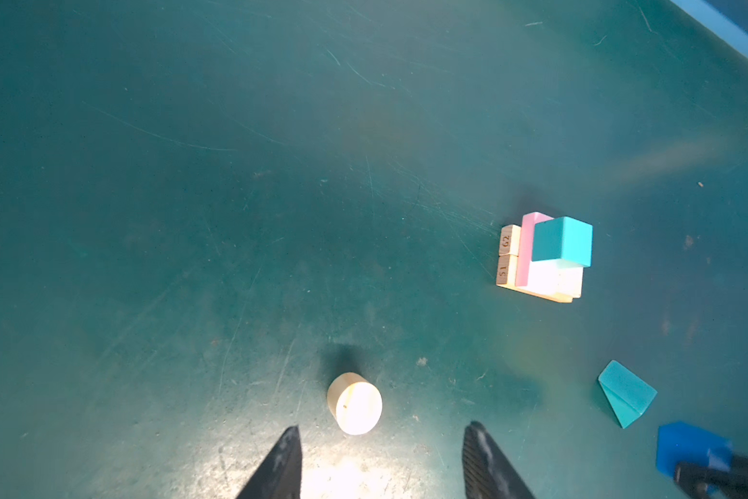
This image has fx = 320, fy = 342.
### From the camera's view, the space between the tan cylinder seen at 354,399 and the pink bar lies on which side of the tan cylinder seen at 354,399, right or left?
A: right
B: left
A

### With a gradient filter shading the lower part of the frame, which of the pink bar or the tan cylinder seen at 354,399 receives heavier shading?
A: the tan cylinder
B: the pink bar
A

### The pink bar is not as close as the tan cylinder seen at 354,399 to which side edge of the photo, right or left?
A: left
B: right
A

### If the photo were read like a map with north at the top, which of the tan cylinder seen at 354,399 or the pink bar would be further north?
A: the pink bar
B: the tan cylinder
A

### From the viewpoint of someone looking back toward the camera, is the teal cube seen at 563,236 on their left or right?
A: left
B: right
A

